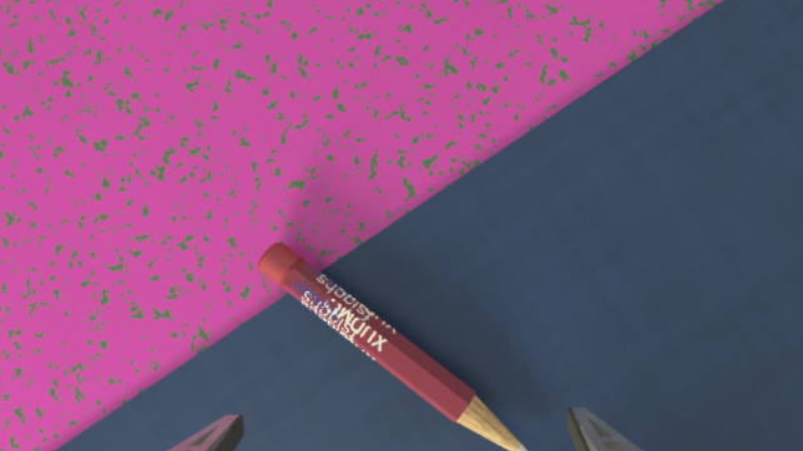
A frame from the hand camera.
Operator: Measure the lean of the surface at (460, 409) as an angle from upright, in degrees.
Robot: 87
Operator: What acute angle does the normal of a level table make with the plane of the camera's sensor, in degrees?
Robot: 79
